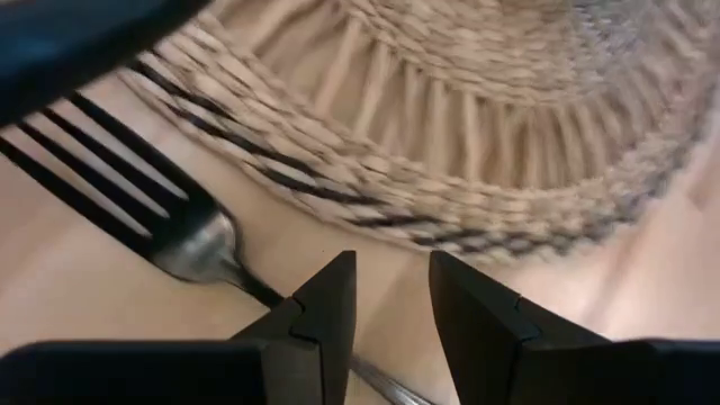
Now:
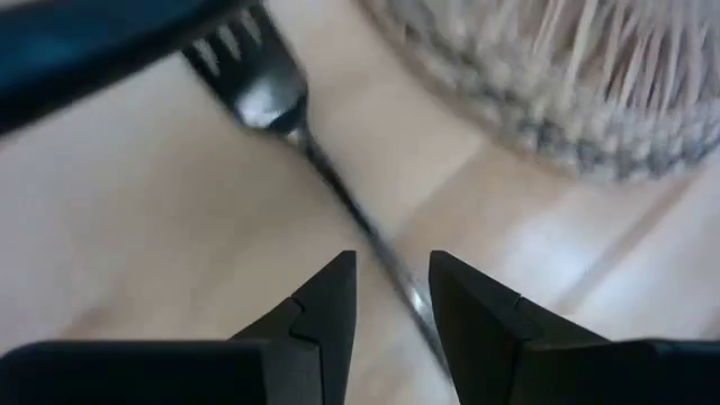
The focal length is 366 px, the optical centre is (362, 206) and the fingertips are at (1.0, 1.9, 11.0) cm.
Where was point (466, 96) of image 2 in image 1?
[372, 224]
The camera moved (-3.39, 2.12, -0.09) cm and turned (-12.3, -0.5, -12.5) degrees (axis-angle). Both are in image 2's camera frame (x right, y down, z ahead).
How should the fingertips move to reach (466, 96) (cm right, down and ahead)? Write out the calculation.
Match in image 1: (372, 224)
Lens distortion: small
Corrected for the turn = (372, 224) rotated by (12.3, 0.5, 12.5) degrees = (380, 148)
Disparity in x = 380 - 466 = -86 px
Pixels from centre = 380 - 362 = 18 px
Depth = (focal length * move right - pixels from centre * move ahead) / disparity = (366 * (-3.39) - 18 * (-0.09)) / (-86) = (-1240.74 - (-1.62)) / (-86) = -1239.12 / (-86) = 14.4 cm
Right of the camera = (x - centre x) * depth / focal length = (466 - 362) * 14.4 / 366 = 4.1 cm
Down from the camera = (y - centre y) * depth / focal length = (96 - 206) * 14.4 / 366 = -4.3 cm
From the fingertips = (right, down, depth) - fingertips = (4.1, -4.3, 14.4) - (1.0, 1.9, 11.0) = (3.1, -6.2, 3.4) cm
Is that point where the fingertips would close? no
